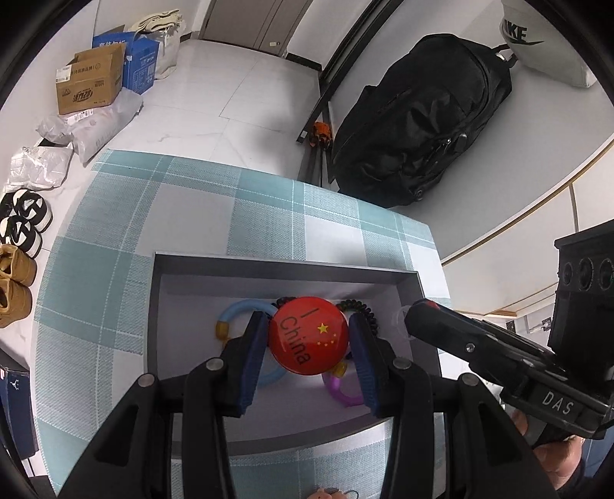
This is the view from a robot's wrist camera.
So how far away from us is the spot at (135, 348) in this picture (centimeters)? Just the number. 11.9
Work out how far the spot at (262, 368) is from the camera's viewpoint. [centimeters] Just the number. 15.1
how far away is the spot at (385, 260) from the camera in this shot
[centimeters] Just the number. 25.6
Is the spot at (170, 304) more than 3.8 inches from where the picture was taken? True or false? true
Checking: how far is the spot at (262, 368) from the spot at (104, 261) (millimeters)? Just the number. 144
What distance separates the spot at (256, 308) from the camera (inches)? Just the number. 6.2
